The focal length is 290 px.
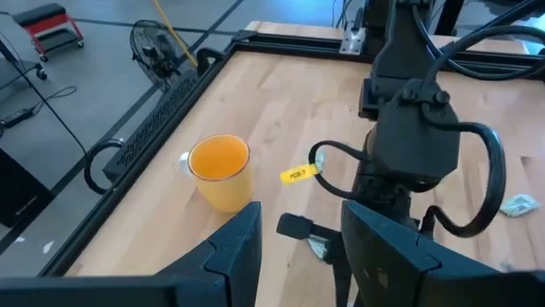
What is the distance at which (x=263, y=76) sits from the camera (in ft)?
2.316

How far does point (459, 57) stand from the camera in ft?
2.231

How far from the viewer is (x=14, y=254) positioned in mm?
1355

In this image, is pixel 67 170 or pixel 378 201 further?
pixel 67 170

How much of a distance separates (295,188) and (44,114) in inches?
93.57

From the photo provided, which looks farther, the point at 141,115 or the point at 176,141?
the point at 141,115

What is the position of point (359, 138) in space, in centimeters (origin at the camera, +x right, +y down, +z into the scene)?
(16.3, -2.7, 54.4)

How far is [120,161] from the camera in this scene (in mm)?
854

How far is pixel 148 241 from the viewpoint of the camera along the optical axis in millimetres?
426

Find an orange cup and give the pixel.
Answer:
[221,170]

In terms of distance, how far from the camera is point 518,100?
58.9cm

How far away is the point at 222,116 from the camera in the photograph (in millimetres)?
614

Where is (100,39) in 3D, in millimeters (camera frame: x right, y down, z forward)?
(-1667, -1106, 2809)

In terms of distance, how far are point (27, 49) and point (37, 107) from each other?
0.907 m

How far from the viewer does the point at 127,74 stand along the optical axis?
2335 mm

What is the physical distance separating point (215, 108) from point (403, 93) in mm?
473

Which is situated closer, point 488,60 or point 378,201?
point 378,201

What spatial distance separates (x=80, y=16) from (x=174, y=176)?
3696 millimetres
